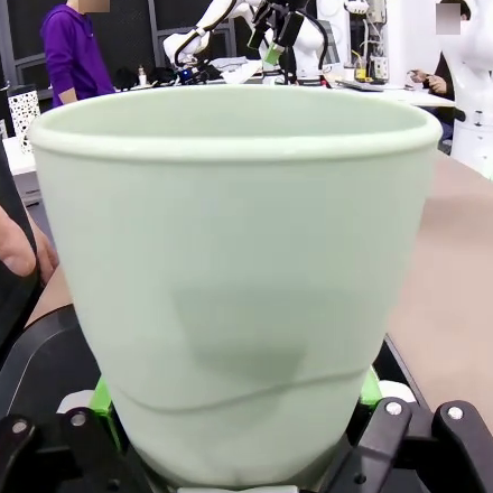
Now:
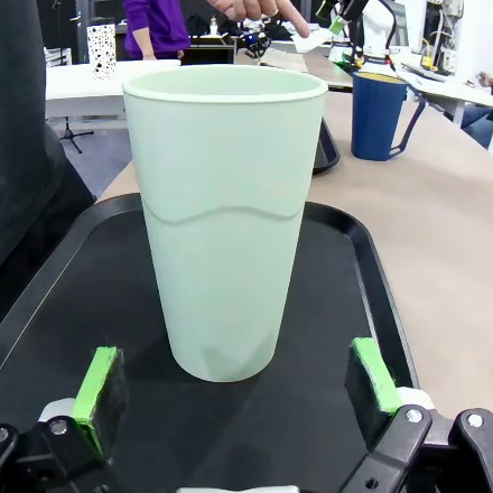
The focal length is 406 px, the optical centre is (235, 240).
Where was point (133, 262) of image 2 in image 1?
hidden
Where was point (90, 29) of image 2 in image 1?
[11, 100]
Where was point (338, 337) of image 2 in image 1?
hidden
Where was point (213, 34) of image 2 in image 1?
[143, 84]
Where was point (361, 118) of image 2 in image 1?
hidden
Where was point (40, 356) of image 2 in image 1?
out of view
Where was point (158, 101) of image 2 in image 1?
moved
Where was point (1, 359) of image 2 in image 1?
out of view
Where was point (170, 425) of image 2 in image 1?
out of view
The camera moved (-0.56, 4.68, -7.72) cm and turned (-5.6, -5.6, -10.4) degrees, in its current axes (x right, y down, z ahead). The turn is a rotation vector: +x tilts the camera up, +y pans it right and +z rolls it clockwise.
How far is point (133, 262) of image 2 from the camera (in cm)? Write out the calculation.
Match in image 1: hidden, so can't triangulate
Depth by eye ≈ 30.9 cm
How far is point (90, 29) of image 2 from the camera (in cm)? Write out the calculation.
Match in image 1: (11, 100)
Lens distortion: too large to triangulate
Depth by eye ≈ 94.9 cm
